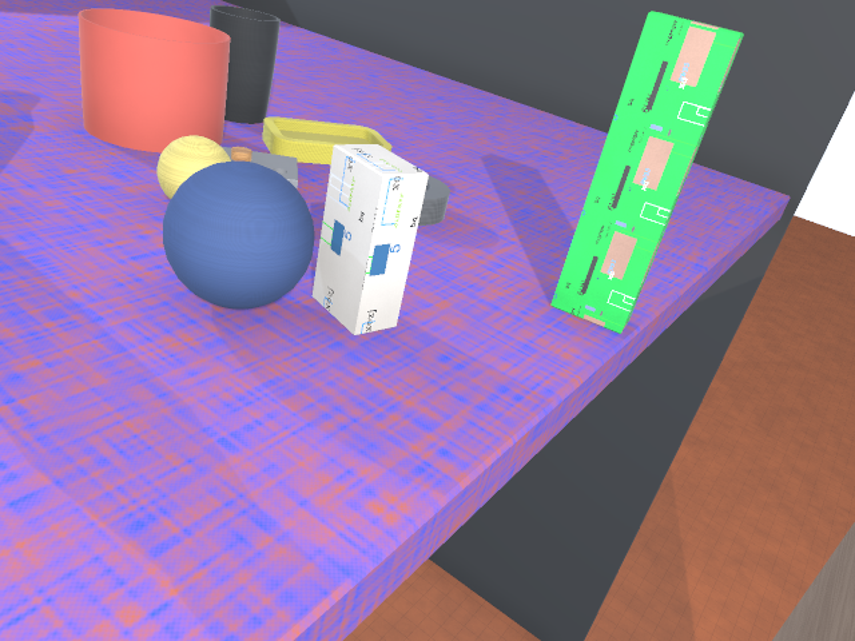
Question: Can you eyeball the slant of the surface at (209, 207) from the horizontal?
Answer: approximately 50 deg

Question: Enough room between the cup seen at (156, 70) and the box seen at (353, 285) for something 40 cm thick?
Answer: no

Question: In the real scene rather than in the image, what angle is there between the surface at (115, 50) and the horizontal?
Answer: approximately 90 deg

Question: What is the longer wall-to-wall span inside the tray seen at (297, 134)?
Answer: approximately 8 cm

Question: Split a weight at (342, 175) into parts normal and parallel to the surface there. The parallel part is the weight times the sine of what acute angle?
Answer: approximately 90 deg

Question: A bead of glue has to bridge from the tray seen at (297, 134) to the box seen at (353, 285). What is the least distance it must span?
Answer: approximately 20 cm

